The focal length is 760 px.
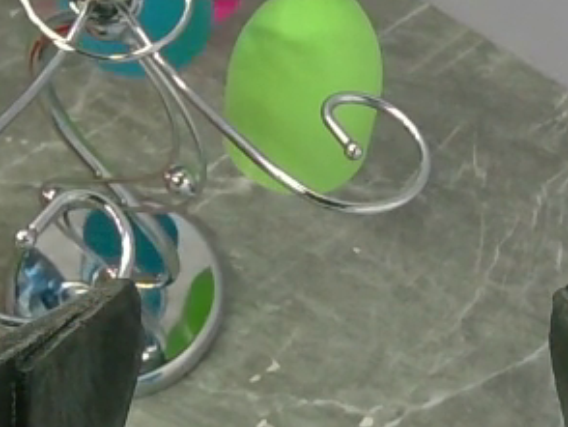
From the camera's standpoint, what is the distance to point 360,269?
593 millimetres

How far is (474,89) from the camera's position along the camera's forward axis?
691 millimetres

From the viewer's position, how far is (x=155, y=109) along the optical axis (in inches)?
24.48

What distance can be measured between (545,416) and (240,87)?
365 millimetres

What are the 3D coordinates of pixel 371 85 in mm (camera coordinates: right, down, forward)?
(43, -62, 365)

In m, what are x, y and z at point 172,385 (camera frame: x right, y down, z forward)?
(-0.074, 0.117, 0.531)

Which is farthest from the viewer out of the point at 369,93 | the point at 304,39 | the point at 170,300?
the point at 170,300

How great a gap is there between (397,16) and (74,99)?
0.302 metres

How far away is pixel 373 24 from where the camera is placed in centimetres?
70.1

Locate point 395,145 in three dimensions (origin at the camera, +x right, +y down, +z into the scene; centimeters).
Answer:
(9.6, -5.8, 64.8)

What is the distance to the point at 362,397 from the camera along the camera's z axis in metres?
0.551

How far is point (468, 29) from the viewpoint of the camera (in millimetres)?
720

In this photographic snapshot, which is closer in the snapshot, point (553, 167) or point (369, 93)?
point (369, 93)

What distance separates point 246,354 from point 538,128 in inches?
13.60

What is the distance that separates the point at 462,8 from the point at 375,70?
0.389 meters

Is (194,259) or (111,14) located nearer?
(111,14)

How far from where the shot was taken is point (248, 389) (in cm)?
53.9

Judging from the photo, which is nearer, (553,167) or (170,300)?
(170,300)

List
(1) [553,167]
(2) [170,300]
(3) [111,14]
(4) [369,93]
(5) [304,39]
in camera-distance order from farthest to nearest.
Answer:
(1) [553,167], (2) [170,300], (4) [369,93], (5) [304,39], (3) [111,14]

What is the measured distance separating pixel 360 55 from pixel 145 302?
0.256 m

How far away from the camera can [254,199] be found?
0.603 meters

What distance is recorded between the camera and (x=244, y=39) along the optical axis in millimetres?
363

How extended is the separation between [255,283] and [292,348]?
0.184ft
